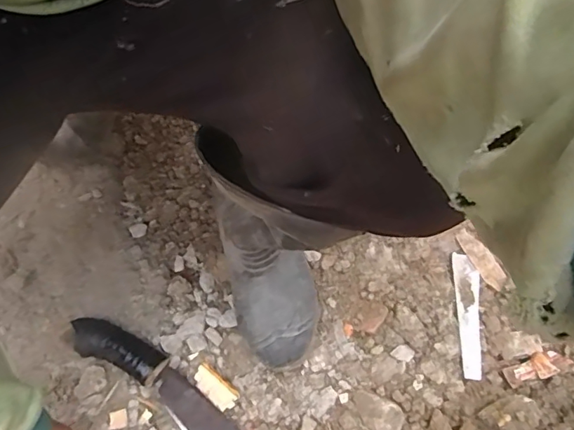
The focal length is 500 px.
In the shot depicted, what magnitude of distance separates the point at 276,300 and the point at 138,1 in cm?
38.1

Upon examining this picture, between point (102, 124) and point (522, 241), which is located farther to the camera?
point (102, 124)

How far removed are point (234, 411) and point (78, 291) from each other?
0.257 m

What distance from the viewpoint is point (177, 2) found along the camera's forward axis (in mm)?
342

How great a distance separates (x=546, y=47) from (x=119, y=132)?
2.319ft

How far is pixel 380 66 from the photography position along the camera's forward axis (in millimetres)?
176

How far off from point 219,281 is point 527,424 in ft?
1.325

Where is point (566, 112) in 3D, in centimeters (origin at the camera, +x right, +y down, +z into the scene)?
(4.9, -1.8, 8.8)

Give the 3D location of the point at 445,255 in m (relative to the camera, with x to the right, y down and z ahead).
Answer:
(0.211, 0.054, 0.669)

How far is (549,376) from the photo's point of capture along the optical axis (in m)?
0.604

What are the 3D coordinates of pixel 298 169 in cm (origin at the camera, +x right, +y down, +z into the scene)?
(0.6, -2.4, 26.2)

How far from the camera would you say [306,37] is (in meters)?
0.243

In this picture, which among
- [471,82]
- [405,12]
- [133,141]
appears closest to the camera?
[471,82]

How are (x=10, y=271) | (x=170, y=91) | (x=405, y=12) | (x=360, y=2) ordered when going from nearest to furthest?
(x=405, y=12), (x=360, y=2), (x=170, y=91), (x=10, y=271)

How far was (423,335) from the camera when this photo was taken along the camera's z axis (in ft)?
2.064

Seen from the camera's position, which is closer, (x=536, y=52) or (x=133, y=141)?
(x=536, y=52)

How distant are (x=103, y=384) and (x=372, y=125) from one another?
0.540 meters

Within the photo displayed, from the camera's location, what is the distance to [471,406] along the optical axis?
60.0 cm

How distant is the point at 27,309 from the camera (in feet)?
2.138

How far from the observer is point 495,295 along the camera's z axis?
656mm

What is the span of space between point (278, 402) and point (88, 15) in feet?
1.574

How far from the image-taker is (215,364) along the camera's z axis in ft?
2.118

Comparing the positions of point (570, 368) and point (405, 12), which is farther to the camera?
point (570, 368)
